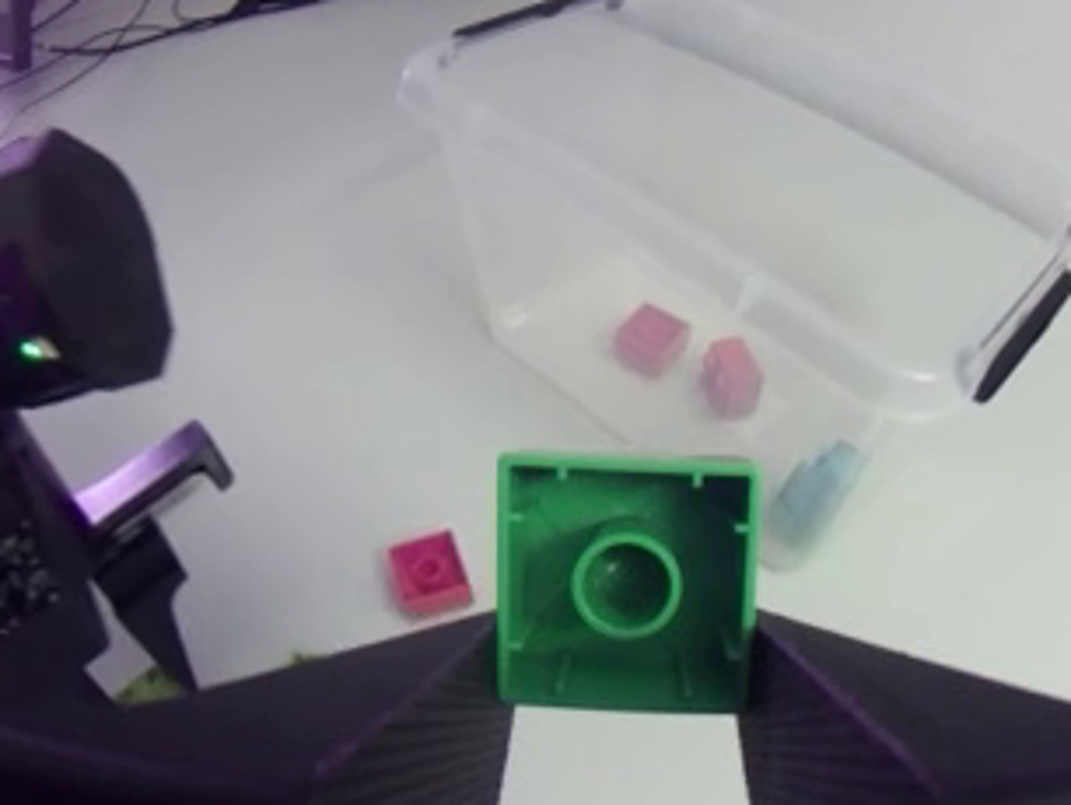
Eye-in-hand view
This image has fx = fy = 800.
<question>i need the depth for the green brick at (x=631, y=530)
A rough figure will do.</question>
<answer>10 centimetres.</answer>
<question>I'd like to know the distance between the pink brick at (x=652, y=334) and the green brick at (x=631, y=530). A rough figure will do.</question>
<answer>23 centimetres.</answer>
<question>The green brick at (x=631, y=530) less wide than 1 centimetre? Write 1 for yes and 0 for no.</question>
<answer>0</answer>
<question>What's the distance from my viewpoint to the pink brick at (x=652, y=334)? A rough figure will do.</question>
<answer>32 centimetres.</answer>
